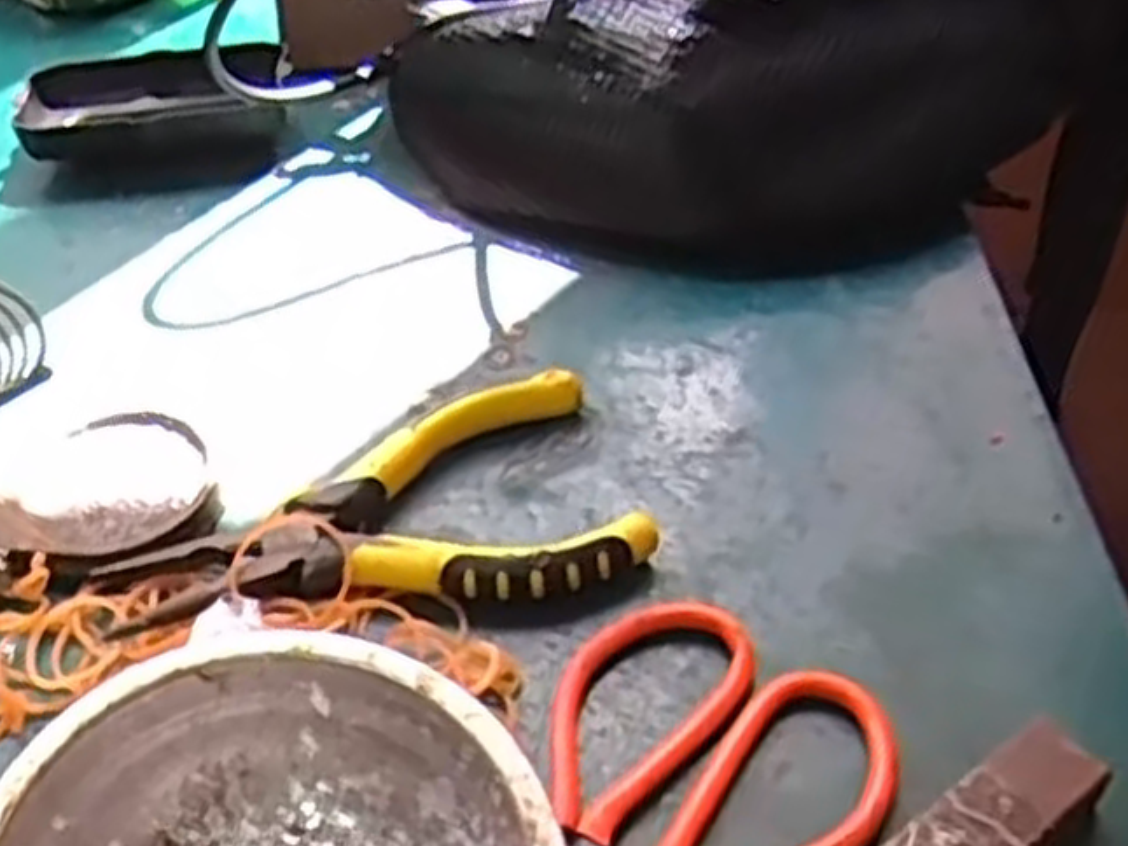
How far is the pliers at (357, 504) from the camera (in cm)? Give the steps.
Edge pixels: (112, 634), (657, 530)
Physical size across the line of sight ≈ 16.1 cm
Size in pixels = sqrt((657 - 112)^2 + (634 - 530)^2) = 555 px
Focal length ≈ 1350 px
Distance = focal length * physical size / size in pixels = 1350 * 16.1 / 555 = 39.2 cm
